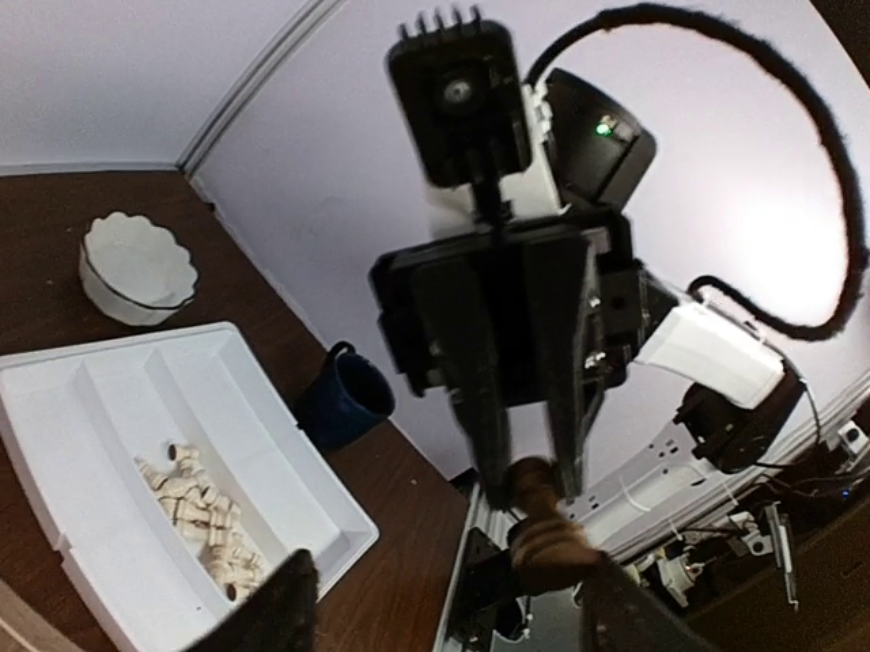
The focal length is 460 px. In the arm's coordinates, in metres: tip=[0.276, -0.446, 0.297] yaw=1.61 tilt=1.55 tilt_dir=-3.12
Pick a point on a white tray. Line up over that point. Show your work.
White tray: at (86, 408)
Where the gripper would land: (451, 576)
Error right in the picture ≈ -0.143 m
Error up in the picture ≈ 0.172 m
Picture right, in the arm's axes = (cos(yaw), sin(yaw)) = (cos(1.61), sin(1.61)) = (-0.039, 0.999)
Picture up, in the arm's axes = (-sin(yaw), cos(yaw)) = (-0.999, -0.039)
Move = error right × picture right + error up × picture up = -0.143 × (-0.039, 0.999) + 0.172 × (-0.999, -0.039) = (-0.166, -0.150) m
Goal = tip + move = (0.276, -0.446) + (-0.166, -0.150) = (0.110, -0.596) m
Distance to move = √((-0.166)² + (-0.150)²) = 0.224 m
Lined up before the move (within 0.02 m)? 0.224 ≥ 0.02, so no
